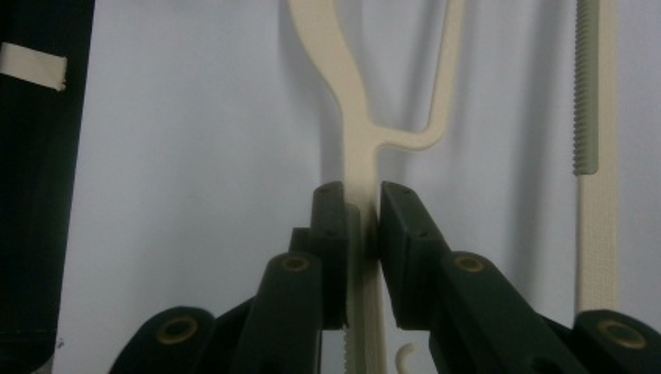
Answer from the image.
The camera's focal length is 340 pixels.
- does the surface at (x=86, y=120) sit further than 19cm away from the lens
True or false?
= False
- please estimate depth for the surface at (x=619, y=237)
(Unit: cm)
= 13.1
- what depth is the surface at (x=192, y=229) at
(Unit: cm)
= 13.9
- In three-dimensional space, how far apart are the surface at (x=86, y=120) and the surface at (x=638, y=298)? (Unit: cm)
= 23.7
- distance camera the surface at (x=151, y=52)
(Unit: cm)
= 15.5
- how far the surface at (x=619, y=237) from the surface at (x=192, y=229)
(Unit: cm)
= 16.9
